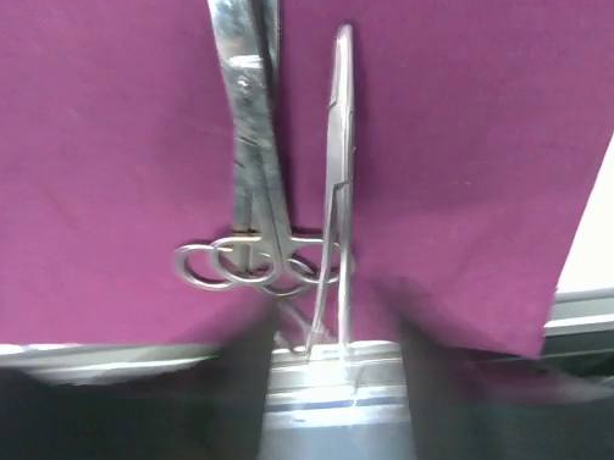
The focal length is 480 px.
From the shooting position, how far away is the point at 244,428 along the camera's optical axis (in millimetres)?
106

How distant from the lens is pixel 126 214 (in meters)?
0.17

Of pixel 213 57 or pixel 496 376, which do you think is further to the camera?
pixel 213 57

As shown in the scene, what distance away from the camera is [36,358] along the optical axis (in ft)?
0.88

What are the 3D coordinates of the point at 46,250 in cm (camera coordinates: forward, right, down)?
(19.3, -10.1, 0.8)

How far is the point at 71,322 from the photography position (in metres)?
0.23

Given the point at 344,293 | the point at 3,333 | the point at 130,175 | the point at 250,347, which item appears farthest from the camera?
the point at 3,333

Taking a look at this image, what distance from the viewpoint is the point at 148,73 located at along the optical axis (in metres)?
0.13

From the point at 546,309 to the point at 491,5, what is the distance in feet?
0.43

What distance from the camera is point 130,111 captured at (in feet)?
0.47

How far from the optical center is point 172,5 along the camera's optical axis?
0.387 ft

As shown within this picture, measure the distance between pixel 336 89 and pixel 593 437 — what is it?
10.4 centimetres

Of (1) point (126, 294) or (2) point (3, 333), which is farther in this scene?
(2) point (3, 333)

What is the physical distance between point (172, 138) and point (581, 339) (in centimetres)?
19.6

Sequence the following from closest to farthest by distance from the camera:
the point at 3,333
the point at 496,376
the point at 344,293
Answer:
the point at 496,376
the point at 344,293
the point at 3,333

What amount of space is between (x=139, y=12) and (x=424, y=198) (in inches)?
3.82

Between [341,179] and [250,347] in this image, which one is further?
[341,179]

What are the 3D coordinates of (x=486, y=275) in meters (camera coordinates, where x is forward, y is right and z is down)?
(0.181, 0.070, 0.017)

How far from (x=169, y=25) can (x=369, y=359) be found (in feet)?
0.59

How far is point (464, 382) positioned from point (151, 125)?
11.4 cm

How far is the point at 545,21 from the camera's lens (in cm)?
11.1

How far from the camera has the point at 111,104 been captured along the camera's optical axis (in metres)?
0.14

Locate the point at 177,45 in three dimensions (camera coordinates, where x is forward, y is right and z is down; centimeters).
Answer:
(12.6, -3.3, -4.7)
